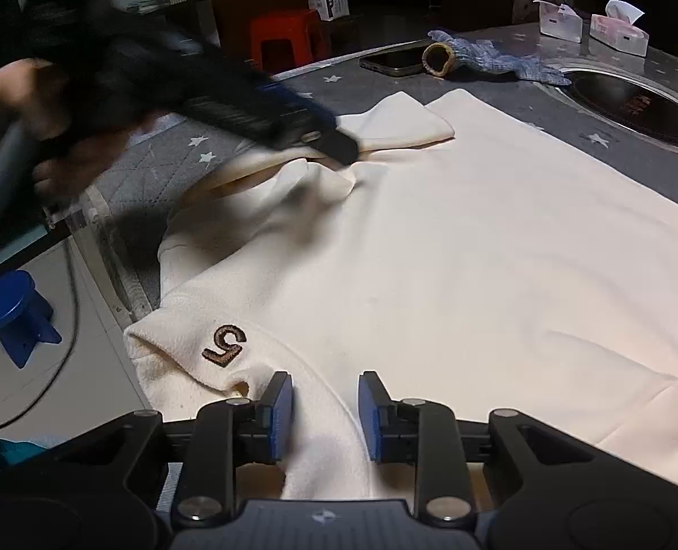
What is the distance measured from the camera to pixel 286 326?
192mm

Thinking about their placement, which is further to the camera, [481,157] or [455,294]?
[481,157]

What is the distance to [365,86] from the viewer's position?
0.43 metres

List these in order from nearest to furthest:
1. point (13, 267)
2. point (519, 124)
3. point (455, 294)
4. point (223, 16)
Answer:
point (455, 294) < point (519, 124) < point (13, 267) < point (223, 16)

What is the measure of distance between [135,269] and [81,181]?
73 mm

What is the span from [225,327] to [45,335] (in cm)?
119.1

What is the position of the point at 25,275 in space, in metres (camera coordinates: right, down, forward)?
(-0.899, -0.004, 0.976)

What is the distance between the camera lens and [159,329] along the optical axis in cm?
16.2

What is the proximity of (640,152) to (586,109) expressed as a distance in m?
0.10

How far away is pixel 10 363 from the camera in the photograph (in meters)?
0.99

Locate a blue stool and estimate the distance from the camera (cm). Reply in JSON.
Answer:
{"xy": [16, 315], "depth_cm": 90.1}

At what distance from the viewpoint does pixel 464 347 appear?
7.04 inches

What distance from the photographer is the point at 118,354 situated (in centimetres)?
101.6

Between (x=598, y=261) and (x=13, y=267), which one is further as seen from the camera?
(x=13, y=267)

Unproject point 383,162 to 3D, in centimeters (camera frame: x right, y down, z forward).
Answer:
(3.2, -8.0, 29.3)

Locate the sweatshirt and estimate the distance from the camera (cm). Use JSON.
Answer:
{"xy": [466, 259], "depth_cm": 21.9}

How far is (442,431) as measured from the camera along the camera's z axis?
0.08 meters

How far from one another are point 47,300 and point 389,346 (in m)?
1.40

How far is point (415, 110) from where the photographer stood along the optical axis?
0.33 metres
